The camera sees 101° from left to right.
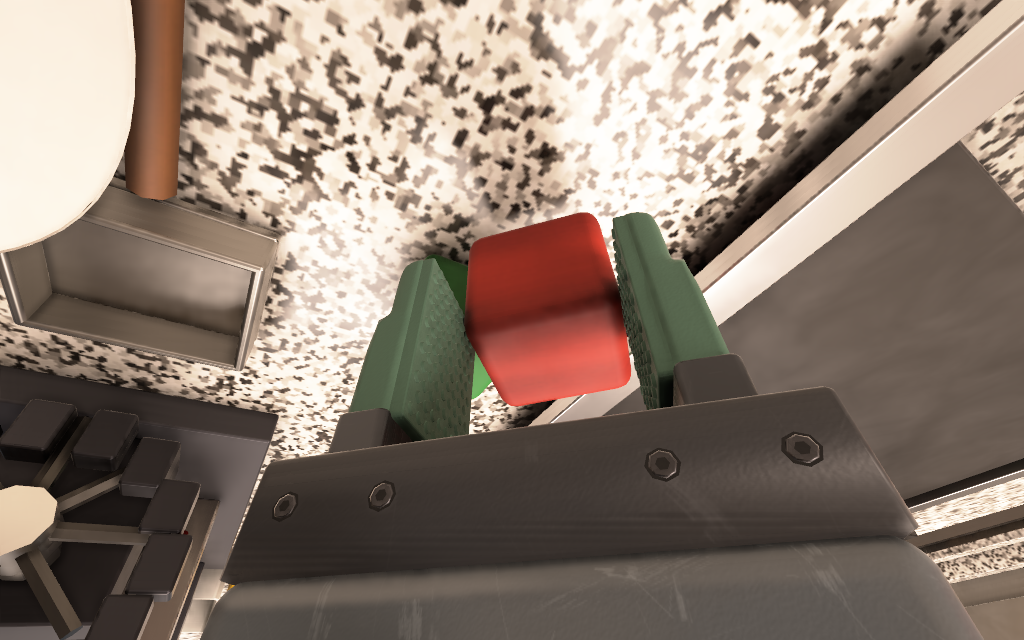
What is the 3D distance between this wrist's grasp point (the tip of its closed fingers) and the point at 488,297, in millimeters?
15

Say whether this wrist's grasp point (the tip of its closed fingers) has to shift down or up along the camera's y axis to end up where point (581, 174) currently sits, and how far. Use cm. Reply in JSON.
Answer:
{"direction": "up", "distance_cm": 5.4}

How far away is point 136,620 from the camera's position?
7.30 inches

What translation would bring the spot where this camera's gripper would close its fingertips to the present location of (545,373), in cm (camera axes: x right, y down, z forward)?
(0.4, 2.9, 1.4)

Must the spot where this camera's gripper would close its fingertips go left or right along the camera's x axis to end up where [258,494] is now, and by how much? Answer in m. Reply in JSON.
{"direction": "left", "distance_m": 0.051}

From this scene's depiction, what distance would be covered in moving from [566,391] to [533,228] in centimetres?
6.0

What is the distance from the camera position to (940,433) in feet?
1.276

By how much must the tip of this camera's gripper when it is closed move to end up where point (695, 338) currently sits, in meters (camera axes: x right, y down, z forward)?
(0.027, 0.014, -0.052)

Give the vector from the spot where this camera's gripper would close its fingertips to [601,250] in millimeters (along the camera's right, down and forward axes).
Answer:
(22, -12, 6)

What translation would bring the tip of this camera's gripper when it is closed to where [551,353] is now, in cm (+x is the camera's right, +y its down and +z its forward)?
(0.6, 2.1, 0.6)

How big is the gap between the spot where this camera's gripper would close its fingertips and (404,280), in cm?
3.9

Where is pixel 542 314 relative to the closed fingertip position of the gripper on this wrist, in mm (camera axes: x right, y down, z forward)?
(2, 9, -4)

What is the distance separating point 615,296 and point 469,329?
0.045 m

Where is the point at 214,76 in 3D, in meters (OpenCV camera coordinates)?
(-0.104, -0.085, 0.148)

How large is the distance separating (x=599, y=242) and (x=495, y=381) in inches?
2.34

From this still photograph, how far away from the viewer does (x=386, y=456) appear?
72mm

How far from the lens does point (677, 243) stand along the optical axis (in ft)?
0.724

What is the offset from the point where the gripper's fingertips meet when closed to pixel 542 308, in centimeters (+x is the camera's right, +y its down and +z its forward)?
(0.2, 0.7, -0.4)

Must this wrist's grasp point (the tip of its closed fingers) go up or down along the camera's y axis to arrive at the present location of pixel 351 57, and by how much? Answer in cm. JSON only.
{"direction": "up", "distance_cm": 8.1}

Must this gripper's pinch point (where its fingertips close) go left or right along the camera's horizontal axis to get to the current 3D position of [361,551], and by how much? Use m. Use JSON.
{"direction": "left", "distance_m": 0.029}
